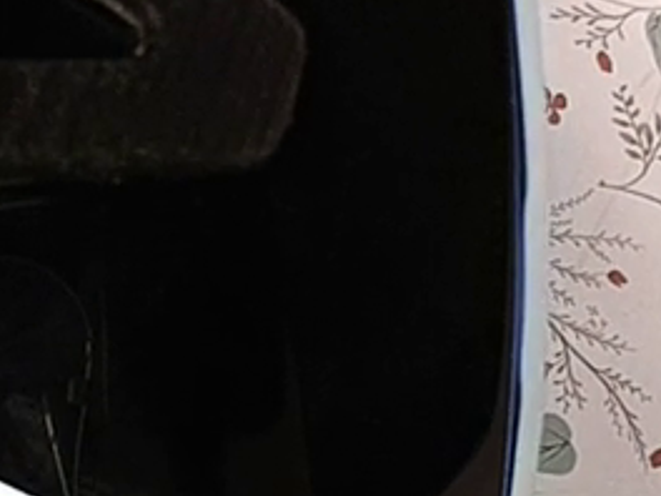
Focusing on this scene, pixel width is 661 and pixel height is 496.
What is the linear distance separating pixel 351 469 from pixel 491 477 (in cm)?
1.5

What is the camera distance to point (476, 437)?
0.289 feet

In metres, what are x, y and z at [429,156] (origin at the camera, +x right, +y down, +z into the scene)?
(0.010, -0.009, 0.088)

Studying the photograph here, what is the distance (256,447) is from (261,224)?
0.074ft

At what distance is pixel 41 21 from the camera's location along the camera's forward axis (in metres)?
0.08

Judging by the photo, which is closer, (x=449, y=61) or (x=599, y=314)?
(x=449, y=61)

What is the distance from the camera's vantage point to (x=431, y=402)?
88mm

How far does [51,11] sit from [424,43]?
3.8cm

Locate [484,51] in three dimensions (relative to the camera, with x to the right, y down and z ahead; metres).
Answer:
(0.017, -0.021, 0.089)

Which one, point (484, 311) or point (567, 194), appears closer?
point (484, 311)

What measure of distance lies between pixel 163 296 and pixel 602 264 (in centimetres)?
22.9

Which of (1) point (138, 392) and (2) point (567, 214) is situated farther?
(2) point (567, 214)

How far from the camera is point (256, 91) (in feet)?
0.26

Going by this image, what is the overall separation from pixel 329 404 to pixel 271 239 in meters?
0.02

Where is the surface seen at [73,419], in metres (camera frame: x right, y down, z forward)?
(-0.025, 0.017, 0.081)

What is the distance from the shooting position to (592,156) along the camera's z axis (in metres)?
0.30

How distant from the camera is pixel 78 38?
82 mm

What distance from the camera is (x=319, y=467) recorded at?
86 millimetres

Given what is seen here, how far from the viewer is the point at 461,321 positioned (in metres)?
0.09

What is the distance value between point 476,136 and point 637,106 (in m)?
0.25

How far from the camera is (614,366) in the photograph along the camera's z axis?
0.27 metres
